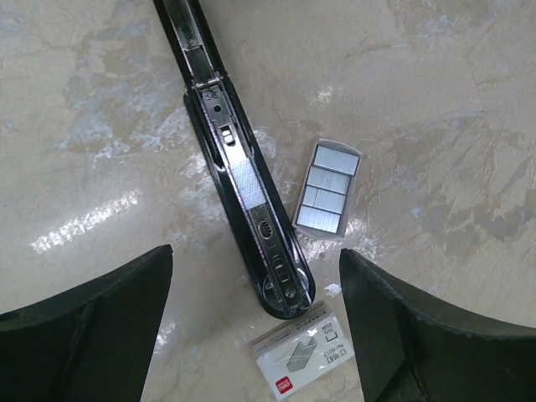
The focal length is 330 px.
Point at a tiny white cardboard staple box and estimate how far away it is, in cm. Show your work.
Position in the image: (310, 347)
Endpoints: (263, 374), (340, 328)
Size in pixels = sqrt((340 - 263)**2 + (374 - 328)**2) = 90 px
Real size ~ 5.3 cm
Depth = focal length * real size / size in pixels = 330 * 5.3 / 90 = 19.4 cm
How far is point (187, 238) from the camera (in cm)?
20.0
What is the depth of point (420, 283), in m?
0.220
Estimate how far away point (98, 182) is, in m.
0.193
